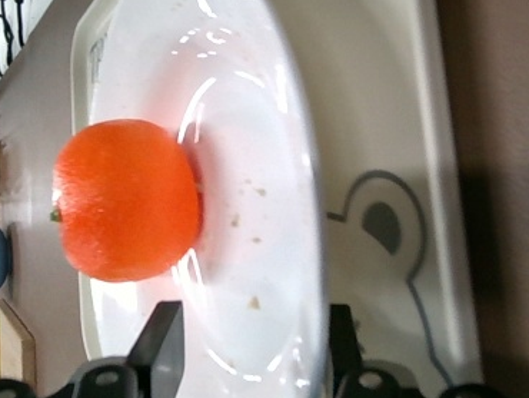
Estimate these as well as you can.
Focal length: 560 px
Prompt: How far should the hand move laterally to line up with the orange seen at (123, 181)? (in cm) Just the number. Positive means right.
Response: -5.9

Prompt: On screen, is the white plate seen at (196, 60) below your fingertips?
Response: no

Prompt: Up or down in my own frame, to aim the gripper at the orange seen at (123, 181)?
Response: up

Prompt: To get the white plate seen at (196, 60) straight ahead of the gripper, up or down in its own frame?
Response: up

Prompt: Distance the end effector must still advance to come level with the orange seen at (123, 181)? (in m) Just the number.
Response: 0.074

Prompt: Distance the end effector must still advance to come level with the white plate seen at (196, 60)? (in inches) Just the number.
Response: 3.7

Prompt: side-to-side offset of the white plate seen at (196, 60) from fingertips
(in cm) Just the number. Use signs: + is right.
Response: -3.0

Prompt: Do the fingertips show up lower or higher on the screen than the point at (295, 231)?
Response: lower

